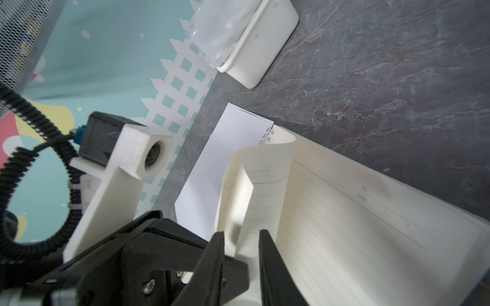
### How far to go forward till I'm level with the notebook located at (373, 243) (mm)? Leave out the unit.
20

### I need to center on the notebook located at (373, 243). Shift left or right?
right

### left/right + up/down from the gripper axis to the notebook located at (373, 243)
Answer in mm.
95 to the right, then 25 down

